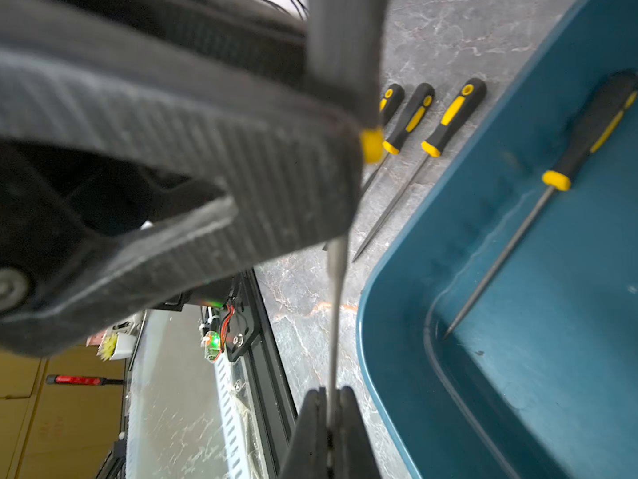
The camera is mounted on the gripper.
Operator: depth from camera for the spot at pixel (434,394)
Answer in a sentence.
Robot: Seen from the camera, the spot at pixel (434,394) lies at a depth of 18.6 cm.
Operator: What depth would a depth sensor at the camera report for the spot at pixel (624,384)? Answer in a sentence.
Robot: In camera coordinates, the spot at pixel (624,384) has a depth of 13.7 cm.
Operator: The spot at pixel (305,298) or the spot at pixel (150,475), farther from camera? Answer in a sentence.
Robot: Ranking the spot at pixel (305,298) and the spot at pixel (150,475) by depth, the farther comes out as the spot at pixel (150,475).
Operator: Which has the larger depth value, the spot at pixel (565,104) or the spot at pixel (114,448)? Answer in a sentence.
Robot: Ranking the spot at pixel (565,104) and the spot at pixel (114,448) by depth, the farther comes out as the spot at pixel (114,448).
